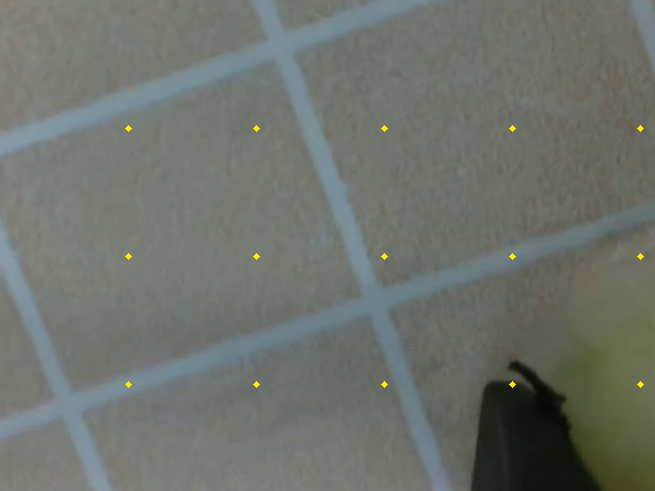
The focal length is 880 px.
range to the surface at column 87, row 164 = 12.8 centimetres
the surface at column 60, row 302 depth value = 13.1 centimetres
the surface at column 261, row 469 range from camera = 13.6 centimetres
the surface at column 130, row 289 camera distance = 13.1 centimetres
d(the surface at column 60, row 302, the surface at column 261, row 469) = 4.0 centimetres
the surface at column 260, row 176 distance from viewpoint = 13.0 centimetres
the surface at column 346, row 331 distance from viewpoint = 13.3 centimetres
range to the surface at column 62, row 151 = 12.8 centimetres
